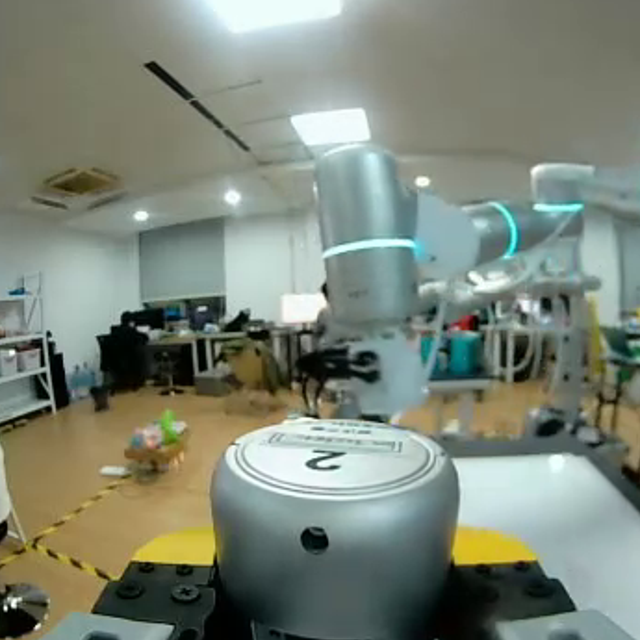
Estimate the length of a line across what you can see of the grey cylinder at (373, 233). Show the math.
True span ≈ 9.8 cm
Edge pixels: (320, 238), (415, 230)
Apparent span = √((415 − 320)² + (238 − 230)²) = 95 px
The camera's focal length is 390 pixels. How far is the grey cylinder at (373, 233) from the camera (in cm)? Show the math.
Distance = focal length × true span ÷ apparent span = 390 × 9.8 ÷ 95 = 40.2 cm
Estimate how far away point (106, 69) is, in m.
1.56
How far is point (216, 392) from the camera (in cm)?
467.3
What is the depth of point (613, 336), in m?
2.12
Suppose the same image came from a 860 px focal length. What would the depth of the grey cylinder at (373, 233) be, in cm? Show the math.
Distance = focal length × true span ÷ apparent span = 860 × 9.8 ÷ 95 = 88.7 cm
